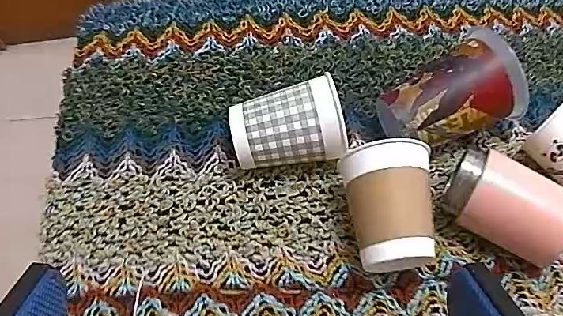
**Question:** Which horizontal direction should the dark red tumbler be moved so that it is in the centre of the image, not off to one side?
**Answer:** Left.

**Question:** In image coordinates, is the dark red tumbler located right or left of the grey-and-white checked cup at 289,123?
**Answer:** Right.

**Question:** To reach the grey-and-white checked cup at 289,123, which way would the brown-sleeved cup at 389,205 need to slide across the image, right or left?
**Answer:** Left.

**Question:** Compared with 28 mm, is the grey-and-white checked cup at 289,123 wider? Write 1 for yes and 0 for no.
**Answer:** 1

**Question:** On the screen, which way vertically is the dark red tumbler from the brown-sleeved cup at 389,205? Up or down?
**Answer:** Up.

**Question:** Vertically in the image, from the grey-and-white checked cup at 289,123 to the brown-sleeved cup at 389,205: up or down?
**Answer:** Down.

